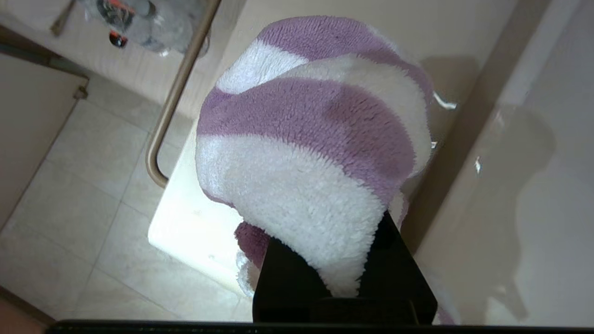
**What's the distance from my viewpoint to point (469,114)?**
24.4 cm

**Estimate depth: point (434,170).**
25.5 cm

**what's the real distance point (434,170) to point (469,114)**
5.3 cm

